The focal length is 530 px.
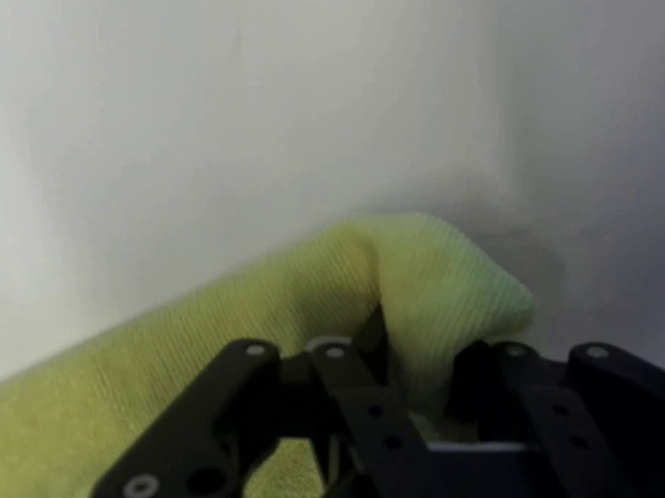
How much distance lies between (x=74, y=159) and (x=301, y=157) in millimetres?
74

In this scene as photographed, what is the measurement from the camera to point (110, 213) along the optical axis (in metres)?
0.172

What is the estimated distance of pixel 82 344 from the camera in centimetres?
17.7

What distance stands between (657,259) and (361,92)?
0.114 metres

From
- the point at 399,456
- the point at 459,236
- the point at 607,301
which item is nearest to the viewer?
the point at 399,456

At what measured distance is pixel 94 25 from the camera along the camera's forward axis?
16.1 cm

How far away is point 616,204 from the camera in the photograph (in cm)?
17.9

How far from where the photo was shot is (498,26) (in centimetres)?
16.9

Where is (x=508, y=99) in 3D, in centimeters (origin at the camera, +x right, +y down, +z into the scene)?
(5.6, -4.8, 17.3)

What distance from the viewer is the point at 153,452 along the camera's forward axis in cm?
9.0

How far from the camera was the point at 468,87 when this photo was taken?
0.563ft

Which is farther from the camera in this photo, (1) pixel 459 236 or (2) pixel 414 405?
(1) pixel 459 236

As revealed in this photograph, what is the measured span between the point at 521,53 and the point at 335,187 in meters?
0.072

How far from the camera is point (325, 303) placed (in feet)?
0.539

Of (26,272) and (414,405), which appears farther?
(26,272)

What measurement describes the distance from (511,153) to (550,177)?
1.6cm

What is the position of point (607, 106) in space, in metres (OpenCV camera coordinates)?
(0.088, -0.046, 0.174)

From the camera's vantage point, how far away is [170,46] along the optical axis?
16.4cm

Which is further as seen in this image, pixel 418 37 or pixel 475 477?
pixel 418 37

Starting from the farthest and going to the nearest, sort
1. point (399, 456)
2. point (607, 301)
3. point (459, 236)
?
1. point (607, 301)
2. point (459, 236)
3. point (399, 456)

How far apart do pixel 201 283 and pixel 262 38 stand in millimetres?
82

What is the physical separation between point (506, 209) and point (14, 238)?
165mm

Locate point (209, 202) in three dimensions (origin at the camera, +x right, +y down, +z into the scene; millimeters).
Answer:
(-41, -15, 173)
